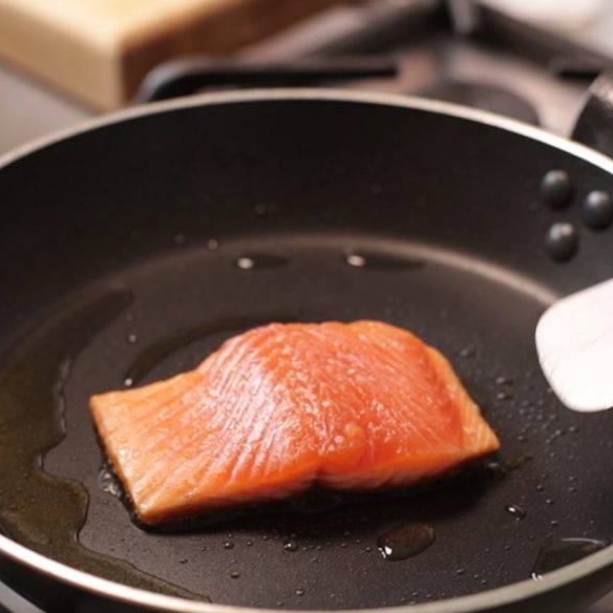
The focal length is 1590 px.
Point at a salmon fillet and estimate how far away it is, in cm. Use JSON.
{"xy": [290, 418], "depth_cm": 51.6}
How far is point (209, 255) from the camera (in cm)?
62.8
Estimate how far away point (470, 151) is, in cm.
61.9
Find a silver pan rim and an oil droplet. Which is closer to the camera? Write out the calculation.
Silver pan rim: at (240, 612), depth ≈ 40.8 cm
Oil droplet: at (564, 553), depth ≈ 49.9 cm
Depths: 40.8 < 49.9
Answer: silver pan rim
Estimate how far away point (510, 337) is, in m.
0.589
